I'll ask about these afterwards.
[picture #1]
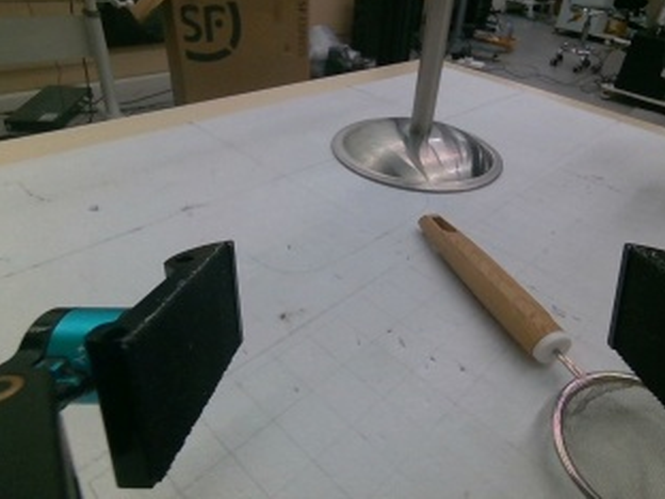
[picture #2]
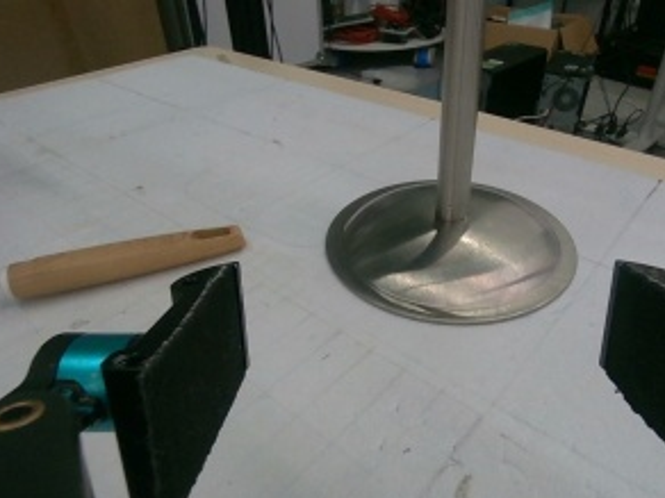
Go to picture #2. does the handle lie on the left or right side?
Left
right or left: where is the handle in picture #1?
Right
